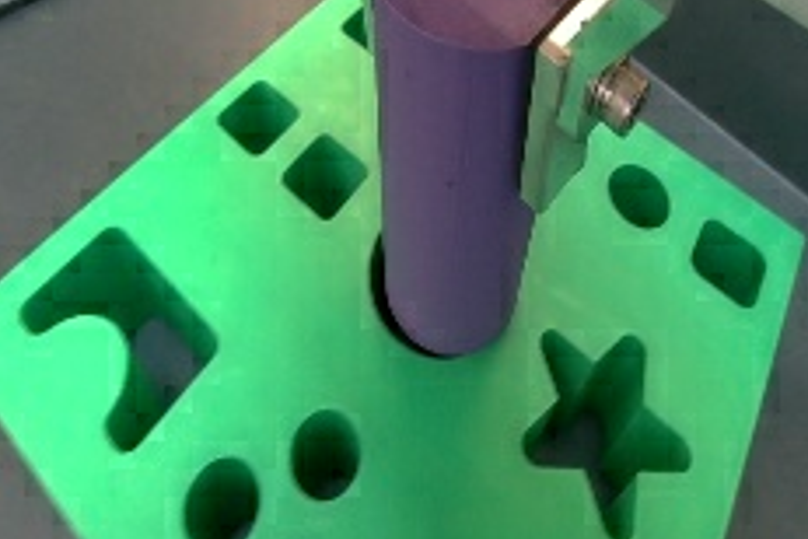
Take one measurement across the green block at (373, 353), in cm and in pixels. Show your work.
True size ~ 25.2 cm
Endpoints: (29, 256), (742, 457)
Size in pixels = sqrt((742 - 29)**2 + (457 - 256)**2) = 741 px
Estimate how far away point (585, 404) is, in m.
0.223
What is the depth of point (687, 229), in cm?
22.4
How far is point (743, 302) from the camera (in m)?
0.227
